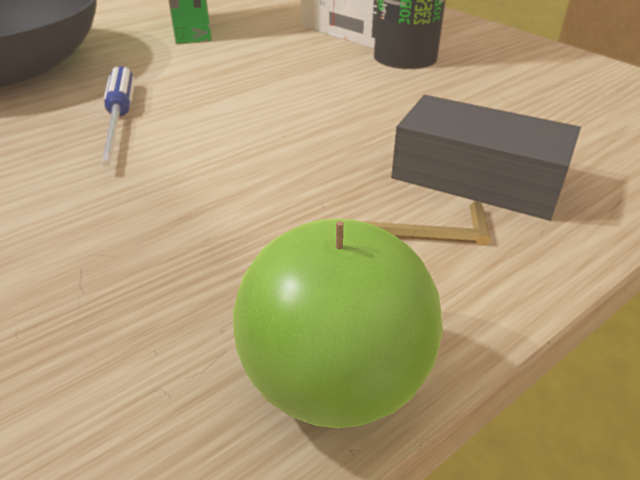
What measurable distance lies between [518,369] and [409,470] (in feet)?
0.221

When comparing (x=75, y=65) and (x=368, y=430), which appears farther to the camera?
(x=75, y=65)

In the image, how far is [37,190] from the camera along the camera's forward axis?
34.3cm

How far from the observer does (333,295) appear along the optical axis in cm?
17.4

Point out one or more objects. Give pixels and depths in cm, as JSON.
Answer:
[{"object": "screwdriver", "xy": [116, 105], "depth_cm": 40.8}]

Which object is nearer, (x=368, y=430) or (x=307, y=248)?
(x=307, y=248)

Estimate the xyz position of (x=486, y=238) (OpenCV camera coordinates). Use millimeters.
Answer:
(91, -1, 297)

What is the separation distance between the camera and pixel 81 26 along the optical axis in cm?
45.1

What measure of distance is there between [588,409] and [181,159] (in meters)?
0.932

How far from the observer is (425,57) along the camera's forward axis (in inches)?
19.26

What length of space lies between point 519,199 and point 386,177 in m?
0.083

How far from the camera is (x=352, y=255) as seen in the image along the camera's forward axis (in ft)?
0.602

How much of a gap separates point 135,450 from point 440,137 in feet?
0.749

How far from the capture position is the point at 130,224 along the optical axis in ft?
1.035

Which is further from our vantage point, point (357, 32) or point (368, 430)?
point (357, 32)

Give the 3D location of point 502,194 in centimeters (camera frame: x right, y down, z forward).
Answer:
(10.8, -2.7, 32.3)

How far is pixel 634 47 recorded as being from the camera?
6.523 feet

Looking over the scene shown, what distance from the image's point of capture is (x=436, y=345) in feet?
0.626
